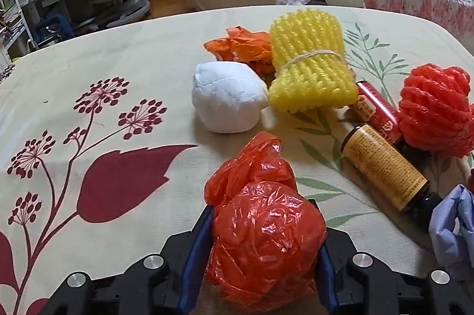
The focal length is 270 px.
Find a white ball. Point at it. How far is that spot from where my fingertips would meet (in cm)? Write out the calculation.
Where the fingertips would meet: at (257, 215), depth ≈ 13.1 cm
White ball: at (228, 103), depth ≈ 14.7 cm
Ahead = object depth - fingertip depth = 14.7 - 13.1 = 1.6 cm
Right of the fingertips ≈ -1.6 cm
Down from the fingertips ≈ -5.8 cm
Straight-line distance = √(ahead² + right² + down²) = √(1.6² + (-1.6)² + (-5.8)²) = 6.2 cm
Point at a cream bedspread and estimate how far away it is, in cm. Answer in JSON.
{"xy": [90, 61], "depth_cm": 25.8}
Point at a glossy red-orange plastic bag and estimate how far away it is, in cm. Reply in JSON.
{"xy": [265, 244], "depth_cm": 8.0}
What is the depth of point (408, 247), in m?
0.12
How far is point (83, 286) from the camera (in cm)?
5.8
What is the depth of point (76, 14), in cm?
194.9
